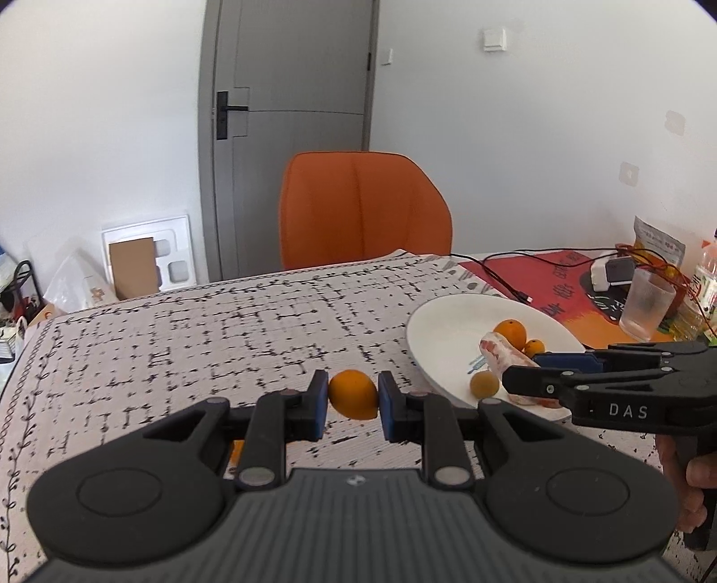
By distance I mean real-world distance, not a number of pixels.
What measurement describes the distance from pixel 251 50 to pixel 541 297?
1569 mm

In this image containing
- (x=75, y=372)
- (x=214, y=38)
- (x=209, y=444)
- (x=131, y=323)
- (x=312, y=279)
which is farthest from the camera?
(x=214, y=38)

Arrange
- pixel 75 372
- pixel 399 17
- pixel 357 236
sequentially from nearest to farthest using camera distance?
pixel 75 372 → pixel 357 236 → pixel 399 17

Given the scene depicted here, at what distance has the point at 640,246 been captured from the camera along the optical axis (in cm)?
54.7

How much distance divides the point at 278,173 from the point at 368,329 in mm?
1404

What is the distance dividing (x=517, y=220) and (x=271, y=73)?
1.28 m

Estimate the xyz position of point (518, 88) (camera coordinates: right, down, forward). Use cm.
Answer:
(51.7, -67.1, 81.0)

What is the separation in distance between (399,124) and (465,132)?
0.44 metres

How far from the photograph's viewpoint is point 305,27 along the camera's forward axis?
1224 mm

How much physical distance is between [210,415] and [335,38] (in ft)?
6.02

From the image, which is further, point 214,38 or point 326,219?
point 214,38

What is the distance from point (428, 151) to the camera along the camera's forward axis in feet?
4.24

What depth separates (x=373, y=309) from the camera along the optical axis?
41.6 centimetres

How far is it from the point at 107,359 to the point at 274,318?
20.8 cm

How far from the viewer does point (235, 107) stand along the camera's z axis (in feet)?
4.26

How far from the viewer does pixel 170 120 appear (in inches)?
46.94

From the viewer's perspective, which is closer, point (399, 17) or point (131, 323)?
point (131, 323)

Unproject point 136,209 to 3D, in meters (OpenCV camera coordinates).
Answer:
(-1.046, -0.431, 1.305)

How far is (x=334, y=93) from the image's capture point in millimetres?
1471

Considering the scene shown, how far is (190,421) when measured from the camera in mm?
83

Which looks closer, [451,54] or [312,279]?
[312,279]

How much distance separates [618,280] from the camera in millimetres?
515

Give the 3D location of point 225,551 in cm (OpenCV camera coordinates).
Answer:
(-2.0, 3.9, 3.8)
